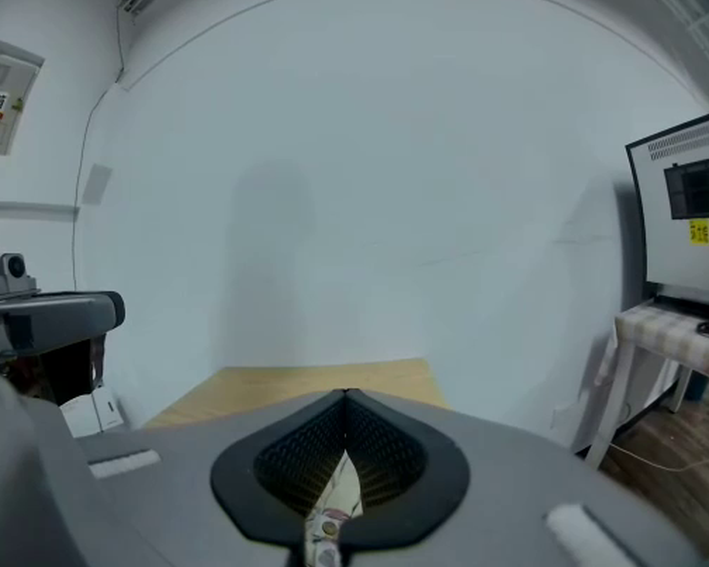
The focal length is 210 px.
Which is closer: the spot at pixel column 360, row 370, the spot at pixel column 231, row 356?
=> the spot at pixel column 360, row 370
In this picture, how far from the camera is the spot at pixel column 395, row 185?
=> 484 millimetres
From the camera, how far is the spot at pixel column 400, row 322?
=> 520 millimetres
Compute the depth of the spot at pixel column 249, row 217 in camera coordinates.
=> 529 millimetres
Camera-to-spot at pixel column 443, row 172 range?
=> 467 millimetres
